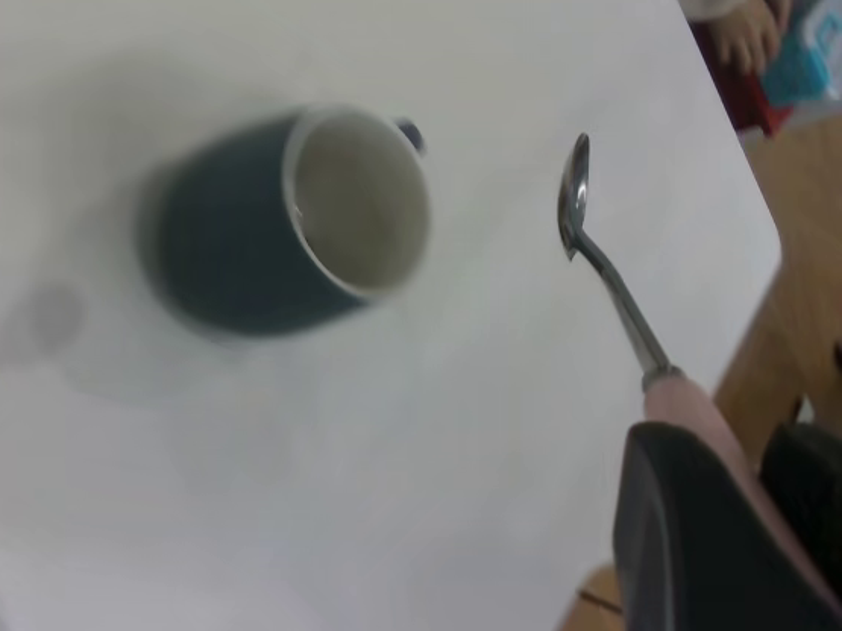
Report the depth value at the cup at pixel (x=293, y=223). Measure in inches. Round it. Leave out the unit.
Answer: 13
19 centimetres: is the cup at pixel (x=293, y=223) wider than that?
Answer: no
